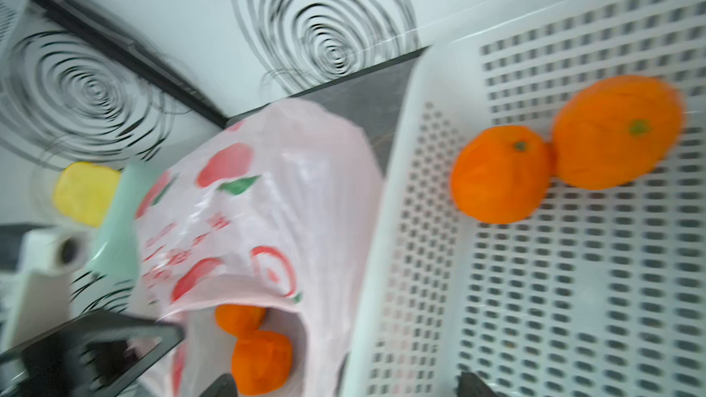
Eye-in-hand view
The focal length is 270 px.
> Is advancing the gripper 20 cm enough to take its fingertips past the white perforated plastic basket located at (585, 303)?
Yes
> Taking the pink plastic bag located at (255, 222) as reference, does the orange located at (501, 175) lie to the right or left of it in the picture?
right
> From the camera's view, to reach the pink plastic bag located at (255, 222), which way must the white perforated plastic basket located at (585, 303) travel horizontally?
left
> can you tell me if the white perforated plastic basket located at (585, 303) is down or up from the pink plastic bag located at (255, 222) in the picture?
down
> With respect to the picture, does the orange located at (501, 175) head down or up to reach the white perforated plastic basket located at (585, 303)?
down
